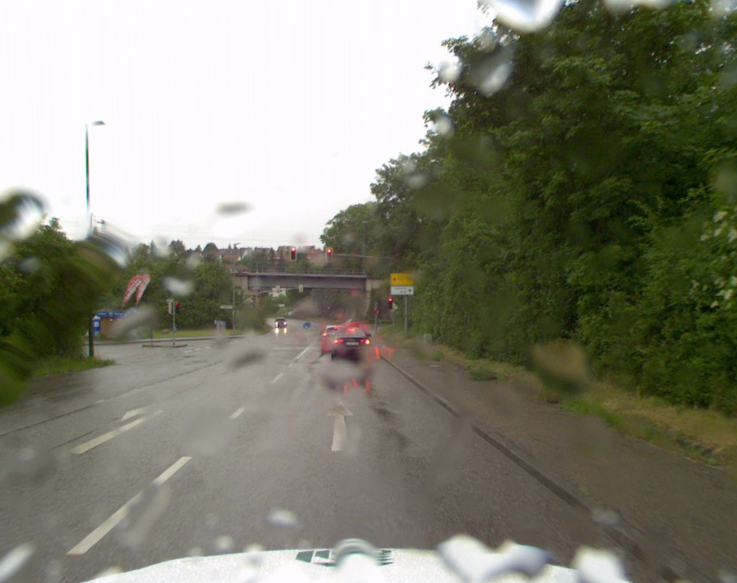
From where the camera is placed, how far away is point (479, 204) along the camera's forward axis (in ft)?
86.9

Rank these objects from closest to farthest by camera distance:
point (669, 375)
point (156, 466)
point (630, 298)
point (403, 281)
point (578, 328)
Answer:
point (156, 466) < point (669, 375) < point (630, 298) < point (578, 328) < point (403, 281)

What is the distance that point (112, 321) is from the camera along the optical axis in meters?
51.7

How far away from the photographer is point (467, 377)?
16416mm

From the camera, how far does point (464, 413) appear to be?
9.53m

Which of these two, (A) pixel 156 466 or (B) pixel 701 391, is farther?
(B) pixel 701 391

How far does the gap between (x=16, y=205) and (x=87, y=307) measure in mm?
4454

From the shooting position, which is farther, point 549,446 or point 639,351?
point 639,351

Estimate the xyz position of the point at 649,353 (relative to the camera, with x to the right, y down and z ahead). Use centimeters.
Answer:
(476, 107, 1021)

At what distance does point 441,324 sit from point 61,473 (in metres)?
24.4

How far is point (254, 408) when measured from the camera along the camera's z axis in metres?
10.8

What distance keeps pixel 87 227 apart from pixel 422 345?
17056 mm

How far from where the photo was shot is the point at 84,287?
77.9 ft

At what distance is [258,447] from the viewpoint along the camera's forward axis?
7.35 m

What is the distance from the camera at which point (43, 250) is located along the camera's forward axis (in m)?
20.0

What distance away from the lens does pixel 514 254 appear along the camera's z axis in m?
17.7

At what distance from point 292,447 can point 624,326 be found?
24.6 ft

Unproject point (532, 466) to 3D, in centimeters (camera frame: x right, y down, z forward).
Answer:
(167, 179, 605)

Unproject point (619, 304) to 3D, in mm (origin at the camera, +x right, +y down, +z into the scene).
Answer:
(4782, 285, 11564)

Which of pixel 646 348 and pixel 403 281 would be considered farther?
pixel 403 281

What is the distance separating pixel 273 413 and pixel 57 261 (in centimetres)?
1376

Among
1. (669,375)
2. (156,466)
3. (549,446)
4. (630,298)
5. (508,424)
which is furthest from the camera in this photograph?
(630,298)

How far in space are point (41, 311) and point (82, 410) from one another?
1276 centimetres
